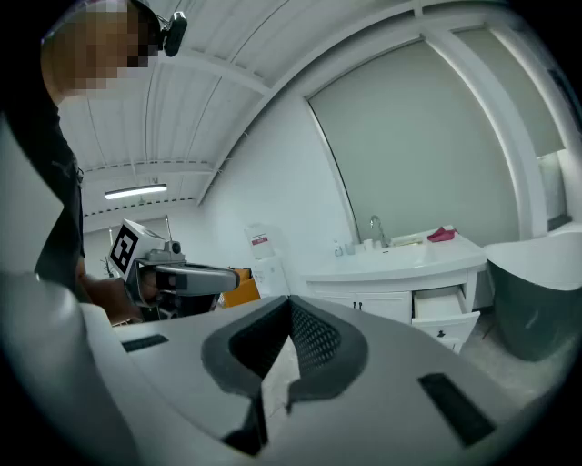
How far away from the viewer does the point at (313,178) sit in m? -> ~1.29 m
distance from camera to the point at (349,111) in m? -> ~1.04 m
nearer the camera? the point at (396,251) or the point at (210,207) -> The point at (396,251)
